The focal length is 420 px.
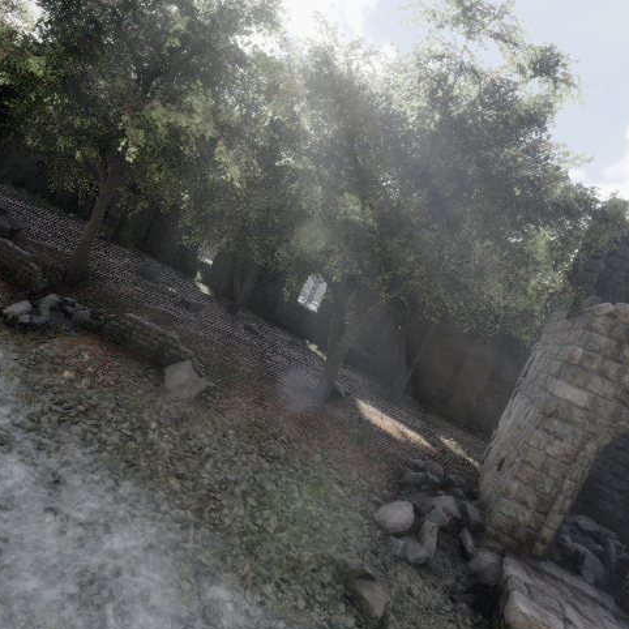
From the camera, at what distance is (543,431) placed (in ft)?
31.5

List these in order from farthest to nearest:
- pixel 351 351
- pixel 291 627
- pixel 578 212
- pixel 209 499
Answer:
pixel 351 351, pixel 578 212, pixel 209 499, pixel 291 627

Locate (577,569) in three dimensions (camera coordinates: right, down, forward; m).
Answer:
(6.03, 5.85, 9.89)

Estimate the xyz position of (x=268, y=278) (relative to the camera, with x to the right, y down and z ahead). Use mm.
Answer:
(-2993, -2316, 26640)

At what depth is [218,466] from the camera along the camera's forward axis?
9287mm

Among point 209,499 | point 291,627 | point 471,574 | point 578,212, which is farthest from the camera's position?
point 578,212

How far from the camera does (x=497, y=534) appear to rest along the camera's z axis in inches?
385

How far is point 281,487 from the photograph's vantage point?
31.0ft

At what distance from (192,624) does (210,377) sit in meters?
6.82

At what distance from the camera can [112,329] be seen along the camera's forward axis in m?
12.1

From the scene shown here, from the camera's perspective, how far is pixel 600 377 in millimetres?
9301

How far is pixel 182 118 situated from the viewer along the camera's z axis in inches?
412

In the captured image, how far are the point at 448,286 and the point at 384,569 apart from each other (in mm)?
6896

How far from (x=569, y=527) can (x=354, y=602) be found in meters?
7.02

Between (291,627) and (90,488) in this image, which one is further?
(90,488)

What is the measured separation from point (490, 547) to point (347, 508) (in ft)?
10.8

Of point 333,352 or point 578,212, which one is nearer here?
point 578,212

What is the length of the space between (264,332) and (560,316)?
1321cm

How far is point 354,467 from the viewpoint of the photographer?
11238 mm

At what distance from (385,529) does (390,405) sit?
31.4 ft

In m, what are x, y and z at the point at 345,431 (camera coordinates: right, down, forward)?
(0.91, 3.50, 12.67)

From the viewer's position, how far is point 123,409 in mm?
9692
